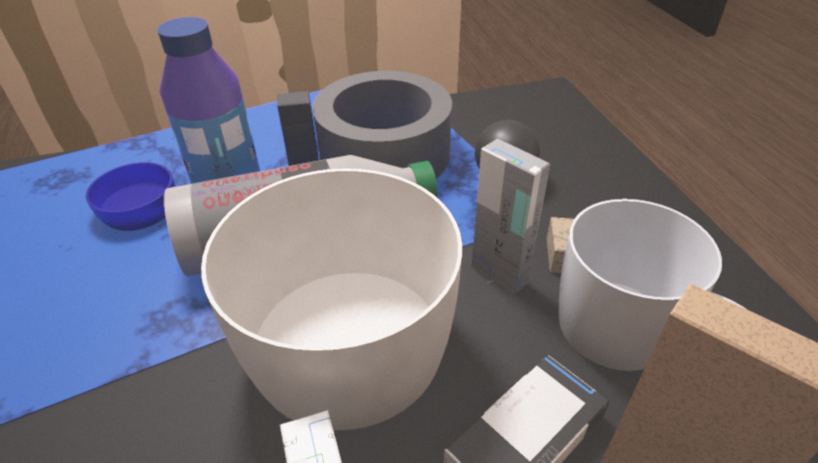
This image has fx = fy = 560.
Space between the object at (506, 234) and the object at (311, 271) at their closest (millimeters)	35 millimeters
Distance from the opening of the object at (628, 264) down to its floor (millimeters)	62 millimeters
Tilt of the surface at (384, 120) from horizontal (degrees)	90 degrees
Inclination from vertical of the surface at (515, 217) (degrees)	0 degrees
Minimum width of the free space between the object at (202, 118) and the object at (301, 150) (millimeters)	22 millimeters
